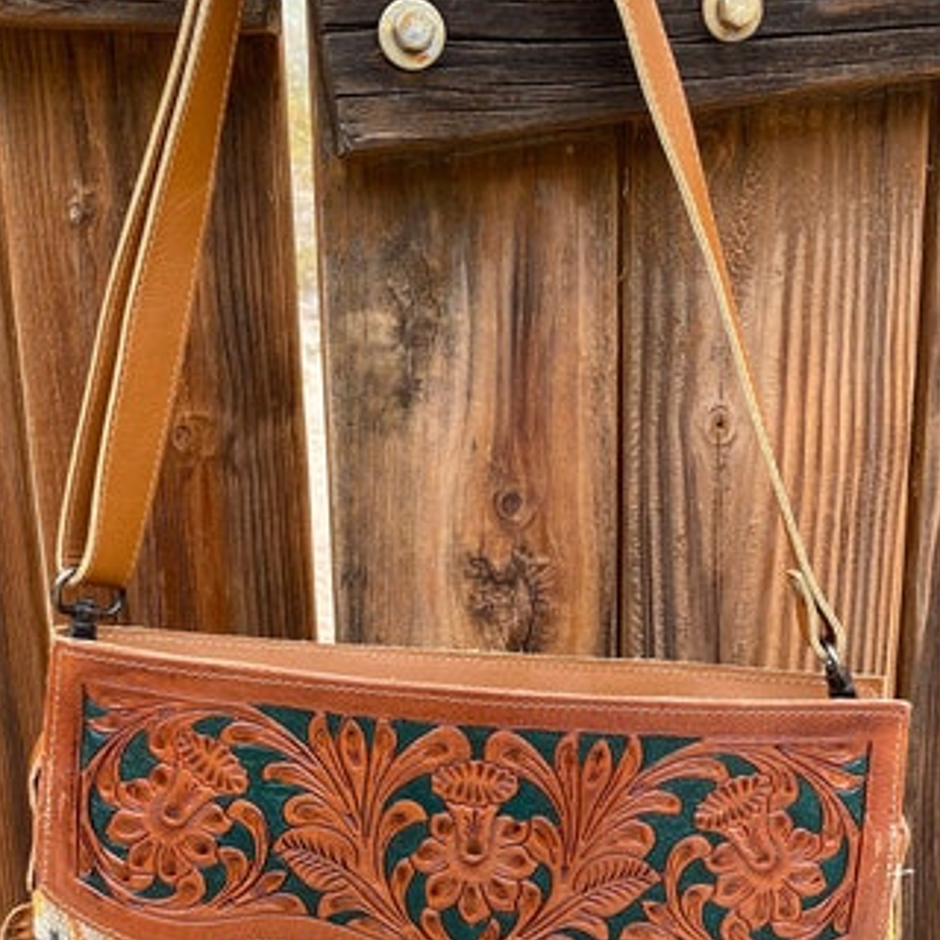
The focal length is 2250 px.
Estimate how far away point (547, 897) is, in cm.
85.0
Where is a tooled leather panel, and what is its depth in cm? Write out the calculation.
Location: (465, 818)
Endpoints: (42, 788), (900, 853)
Span in the image = √((900 − 42)² + (853 − 788)²) = 860 px
True span ≈ 32.2 cm
Distance = focal length × true span ÷ span in the image = 2250 × 32.2 ÷ 860 = 84.2 cm
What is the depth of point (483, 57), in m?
0.820
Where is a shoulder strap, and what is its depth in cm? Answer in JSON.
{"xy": [198, 133], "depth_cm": 82.0}
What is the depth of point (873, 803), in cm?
84.4
